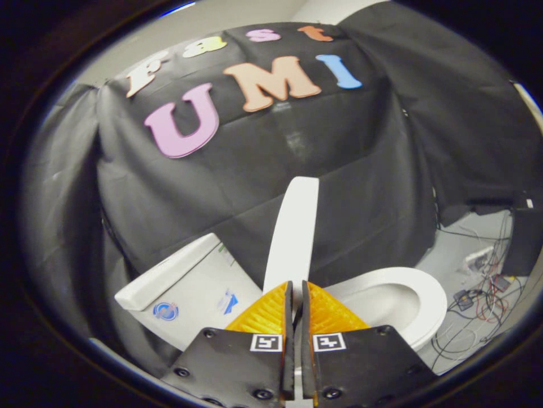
which is nearer, the tank at <188, 289> or pixel <369, 237> Answer: The closer one is the tank at <188, 289>.
Estimate depth: the uncovered seat at <403, 300>. Answer: Estimated at 30.5 centimeters.
What's the distance to pixel <332, 264> from the camera position? Answer: It's roughly 68.7 centimeters from the lens.
distance the uncovered seat at <403, 300> and pixel <332, 264> Answer: It's about 38.7 centimeters.
If I'm looking through this camera, how far away is pixel <145, 215>? Answer: The depth is 56.8 centimeters.
